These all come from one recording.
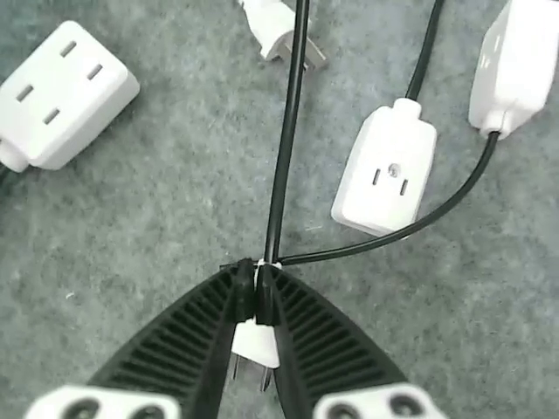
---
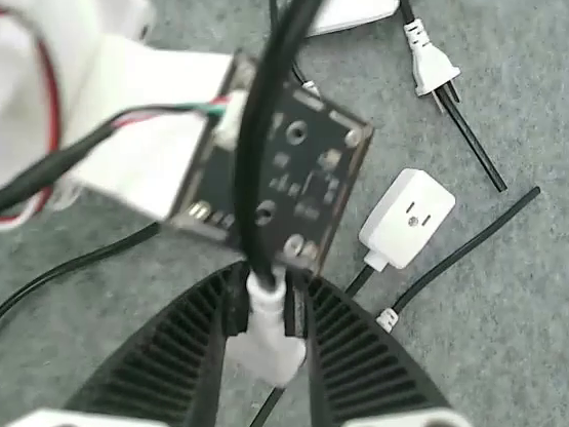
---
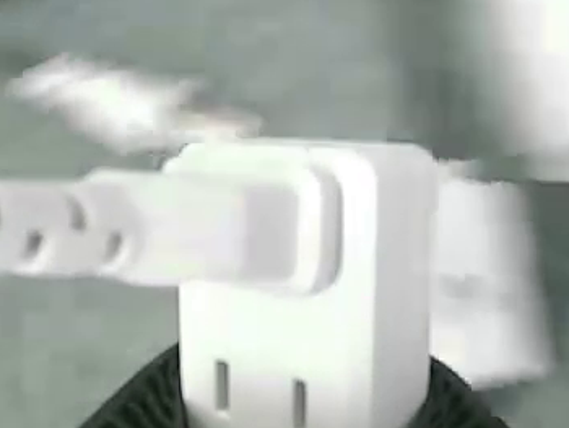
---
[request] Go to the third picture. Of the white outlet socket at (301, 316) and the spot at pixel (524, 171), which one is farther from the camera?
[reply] The spot at pixel (524, 171).
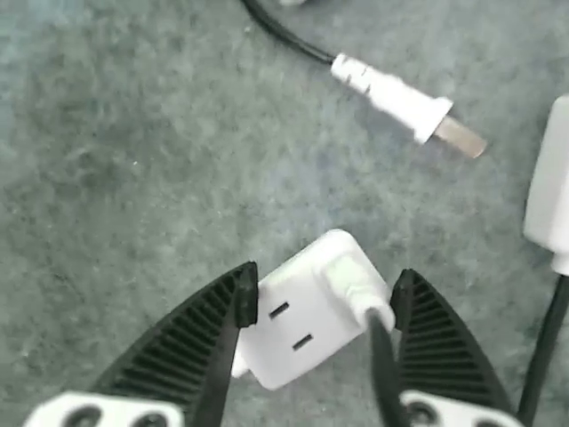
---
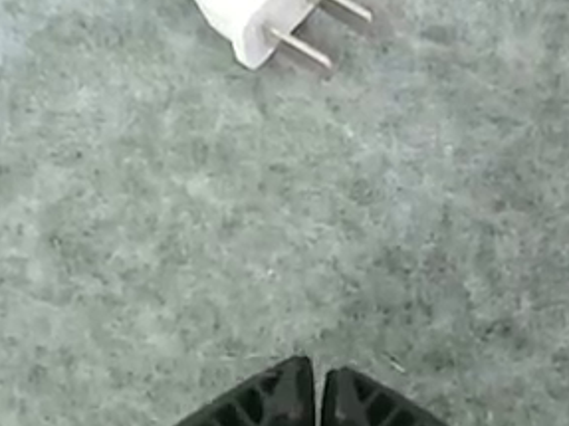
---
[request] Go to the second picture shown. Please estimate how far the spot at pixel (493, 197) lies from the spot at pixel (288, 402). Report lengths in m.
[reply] 0.177 m.
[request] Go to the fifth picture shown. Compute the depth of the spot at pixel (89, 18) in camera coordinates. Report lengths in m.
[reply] 0.177 m.
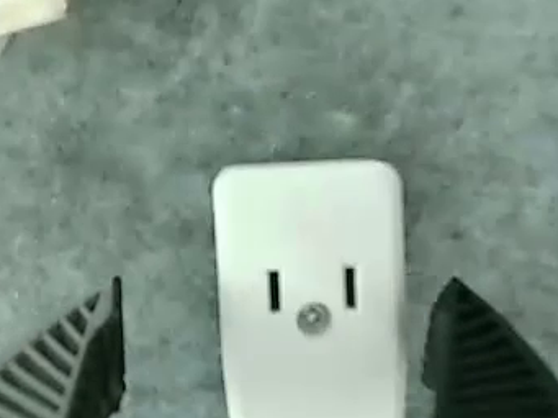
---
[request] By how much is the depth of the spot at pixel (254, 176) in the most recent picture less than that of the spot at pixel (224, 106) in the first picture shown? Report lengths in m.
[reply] 0.049 m.
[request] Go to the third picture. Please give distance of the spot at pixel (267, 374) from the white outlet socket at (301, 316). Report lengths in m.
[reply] 0.010 m.
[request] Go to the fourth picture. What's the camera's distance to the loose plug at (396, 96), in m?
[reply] 0.130 m.
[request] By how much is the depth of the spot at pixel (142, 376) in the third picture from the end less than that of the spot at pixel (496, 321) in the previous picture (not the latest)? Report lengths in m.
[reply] 0.081 m.
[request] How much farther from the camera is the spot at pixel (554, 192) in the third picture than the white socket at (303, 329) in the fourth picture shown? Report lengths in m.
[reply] 0.062 m.
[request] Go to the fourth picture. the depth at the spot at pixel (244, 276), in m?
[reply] 0.125 m.
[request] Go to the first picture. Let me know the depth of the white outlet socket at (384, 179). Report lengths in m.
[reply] 0.155 m.
